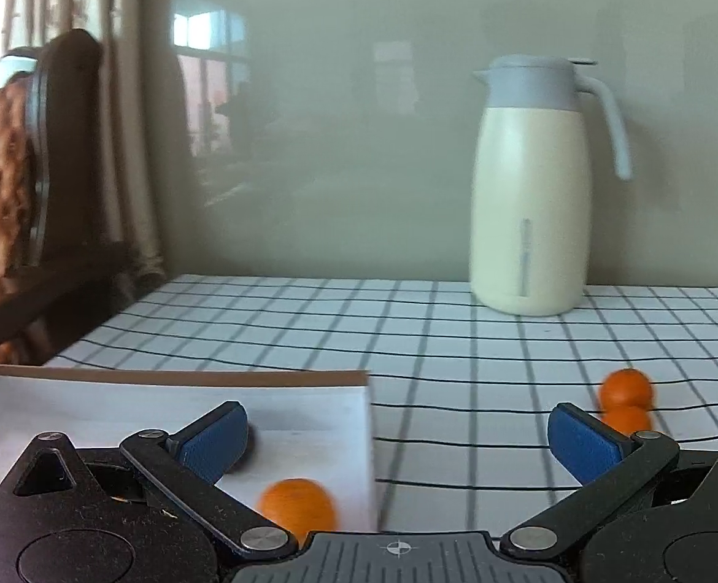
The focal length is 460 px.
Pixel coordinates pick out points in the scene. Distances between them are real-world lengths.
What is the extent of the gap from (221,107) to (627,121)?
0.56 m

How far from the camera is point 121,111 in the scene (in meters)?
0.59

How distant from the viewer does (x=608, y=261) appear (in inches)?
21.67

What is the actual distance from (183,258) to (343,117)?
0.34 metres

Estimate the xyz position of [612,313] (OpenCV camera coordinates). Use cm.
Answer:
(28.0, 2.4, 45.6)

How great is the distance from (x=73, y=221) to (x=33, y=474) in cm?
62.6

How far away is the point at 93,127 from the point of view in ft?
1.94

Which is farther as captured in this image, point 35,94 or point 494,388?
point 35,94

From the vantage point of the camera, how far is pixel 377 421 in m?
0.32

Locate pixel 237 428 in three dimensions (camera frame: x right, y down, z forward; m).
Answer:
(-0.036, 0.039, 0.126)

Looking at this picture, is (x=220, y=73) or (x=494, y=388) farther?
(x=220, y=73)

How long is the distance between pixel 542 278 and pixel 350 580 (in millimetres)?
436

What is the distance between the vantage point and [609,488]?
0.07 m

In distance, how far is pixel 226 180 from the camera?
644mm

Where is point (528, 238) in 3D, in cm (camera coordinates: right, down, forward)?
(16.7, -5.3, 43.2)

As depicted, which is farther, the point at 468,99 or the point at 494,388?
the point at 468,99

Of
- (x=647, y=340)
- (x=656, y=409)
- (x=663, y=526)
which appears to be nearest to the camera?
(x=663, y=526)

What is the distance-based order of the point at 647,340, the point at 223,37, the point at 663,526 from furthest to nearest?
the point at 223,37 > the point at 647,340 > the point at 663,526

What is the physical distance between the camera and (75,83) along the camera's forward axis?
0.53 metres

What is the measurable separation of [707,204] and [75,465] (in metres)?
0.69

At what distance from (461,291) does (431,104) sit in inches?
9.52

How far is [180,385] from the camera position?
294 millimetres

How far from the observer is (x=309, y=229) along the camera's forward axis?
0.64 m
